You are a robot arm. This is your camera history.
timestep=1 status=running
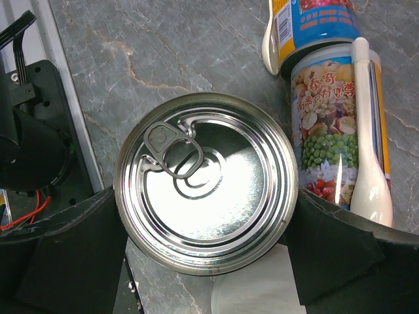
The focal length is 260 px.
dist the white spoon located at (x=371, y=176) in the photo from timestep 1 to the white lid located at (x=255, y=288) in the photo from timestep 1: 121 mm
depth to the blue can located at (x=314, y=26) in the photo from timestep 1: 187 mm
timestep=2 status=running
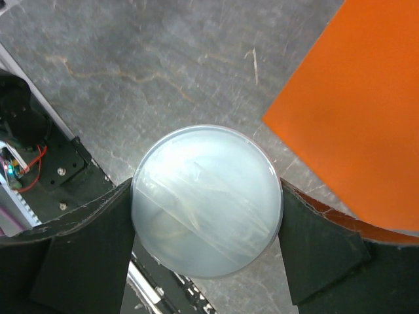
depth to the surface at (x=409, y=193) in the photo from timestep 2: 272 mm
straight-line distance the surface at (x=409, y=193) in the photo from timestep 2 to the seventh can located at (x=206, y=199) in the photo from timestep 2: 263 mm
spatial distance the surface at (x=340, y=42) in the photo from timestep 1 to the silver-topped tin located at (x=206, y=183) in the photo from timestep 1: 149 mm
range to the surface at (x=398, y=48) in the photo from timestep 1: 249 mm
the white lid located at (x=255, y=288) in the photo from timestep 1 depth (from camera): 201 mm
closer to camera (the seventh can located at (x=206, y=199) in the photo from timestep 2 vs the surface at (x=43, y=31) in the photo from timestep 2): The seventh can located at (x=206, y=199) in the photo from timestep 2
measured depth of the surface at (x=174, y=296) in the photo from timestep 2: 366 mm
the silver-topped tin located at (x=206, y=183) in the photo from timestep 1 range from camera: 118 mm
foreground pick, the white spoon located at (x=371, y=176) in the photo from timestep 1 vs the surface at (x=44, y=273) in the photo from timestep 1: The surface at (x=44, y=273) in the photo from timestep 1
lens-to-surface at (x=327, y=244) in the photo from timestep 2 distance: 80 mm
